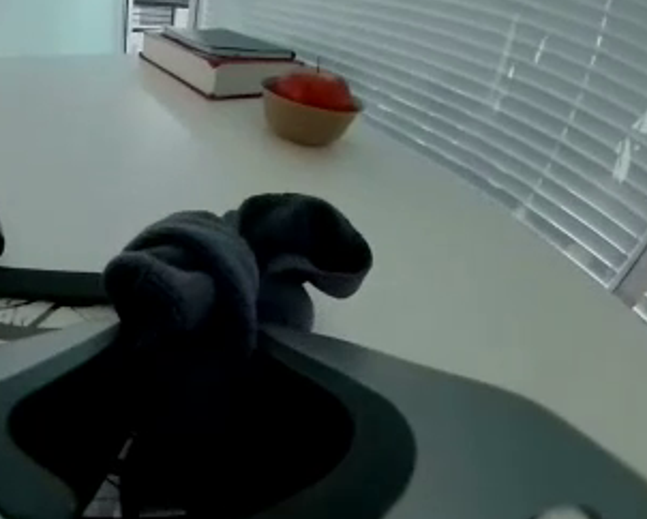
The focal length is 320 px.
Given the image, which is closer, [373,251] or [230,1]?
[373,251]

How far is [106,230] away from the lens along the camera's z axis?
16.0 centimetres

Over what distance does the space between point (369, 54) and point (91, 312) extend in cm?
56.9

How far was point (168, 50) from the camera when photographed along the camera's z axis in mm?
395

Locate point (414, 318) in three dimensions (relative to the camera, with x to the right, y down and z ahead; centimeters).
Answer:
(5.3, 3.5, 20.6)

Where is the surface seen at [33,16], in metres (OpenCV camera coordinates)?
(-1.346, -1.160, 0.835)

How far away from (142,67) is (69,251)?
452 millimetres

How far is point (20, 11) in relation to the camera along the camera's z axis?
2.537 feet

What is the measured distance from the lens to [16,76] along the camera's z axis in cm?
26.3

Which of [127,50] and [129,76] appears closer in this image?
[129,76]

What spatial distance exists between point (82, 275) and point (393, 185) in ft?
0.95

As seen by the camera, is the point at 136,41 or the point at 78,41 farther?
the point at 136,41

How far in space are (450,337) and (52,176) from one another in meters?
0.28

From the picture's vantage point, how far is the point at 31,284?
105 millimetres

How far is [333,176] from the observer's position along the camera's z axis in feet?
1.01

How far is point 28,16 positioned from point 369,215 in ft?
6.14

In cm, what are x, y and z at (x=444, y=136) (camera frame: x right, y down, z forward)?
(19.0, -17.2, 48.6)

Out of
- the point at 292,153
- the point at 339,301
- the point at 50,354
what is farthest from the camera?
the point at 292,153

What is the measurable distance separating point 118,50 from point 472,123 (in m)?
1.85

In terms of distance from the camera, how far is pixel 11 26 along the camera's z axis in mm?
787

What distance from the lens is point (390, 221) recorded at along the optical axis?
0.28 metres

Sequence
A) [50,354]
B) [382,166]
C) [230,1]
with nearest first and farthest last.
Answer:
[50,354], [382,166], [230,1]

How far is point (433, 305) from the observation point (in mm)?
222
